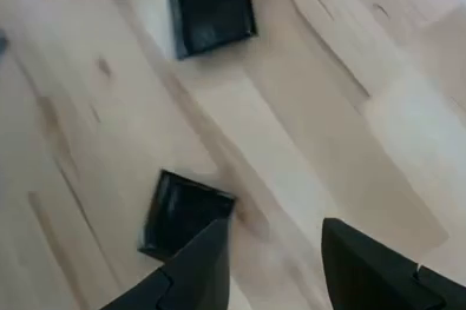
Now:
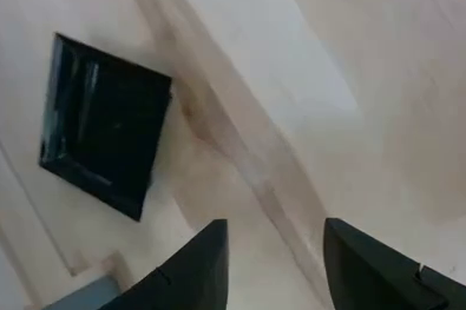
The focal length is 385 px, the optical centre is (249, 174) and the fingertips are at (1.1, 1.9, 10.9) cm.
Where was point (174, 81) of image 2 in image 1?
[235, 200]
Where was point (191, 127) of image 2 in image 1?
[244, 227]
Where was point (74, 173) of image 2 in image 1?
[161, 255]
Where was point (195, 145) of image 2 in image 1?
[246, 238]
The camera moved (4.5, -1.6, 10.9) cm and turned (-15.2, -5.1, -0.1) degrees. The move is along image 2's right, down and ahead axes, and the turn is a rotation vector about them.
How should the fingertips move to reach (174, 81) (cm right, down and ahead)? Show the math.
Same point in image 1: (235, 200)
Lens distortion: small
Without the rotation = (235, 200) rotated by (15.2, 5.1, 0.1) degrees = (270, 97)
Parallax in x = 270 - 174 = 96 px
Pixels from centre = 270 - 249 = 21 px
Depth = (focal length * move right - pixels from centre * move ahead) / parallax = (385 * 4.5 - 21 * 10.9) / 96 = (1732.5 - 228.9) / 96 = 1503.6 / 96 = 15.7 cm
Right of the camera = (x - centre x) * depth / focal length = (174 - 249) * 15.7 / 385 = -3.1 cm
Down from the camera = (y - centre y) * depth / focal length = (81 - 174) * 15.7 / 385 = -3.8 cm
From the fingertips = (right, down, depth) - fingertips = (-3.1, -3.8, 15.7) - (1.1, 1.9, 10.9) = (-4.2, -5.7, 4.8) cm
Between the fingers? no
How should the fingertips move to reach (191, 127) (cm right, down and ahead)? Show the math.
Same point in image 1: (244, 227)
Lens distortion: small
Without the rotation = (244, 227) rotated by (15.2, 5.1, 0.1) degrees = (279, 124)
Parallax in x = 279 - 191 = 88 px
Pixels from centre = 279 - 249 = 30 px
Depth = (focal length * move right - pixels from centre * move ahead) / parallax = (385 * 4.5 - 30 * 10.9) / 88 = (1732.5 - 327) / 88 = 1405.5 / 88 = 16.0 cm
Right of the camera = (x - centre x) * depth / focal length = (191 - 249) * 16.0 / 385 = -2.4 cm
Down from the camera = (y - centre y) * depth / focal length = (127 - 174) * 16.0 / 385 = -2.0 cm
From the fingertips = (right, down, depth) - fingertips = (-2.4, -2.0, 16.0) - (1.1, 1.9, 10.9) = (-3.5, -3.9, 5.1) cm
Between the fingers? no
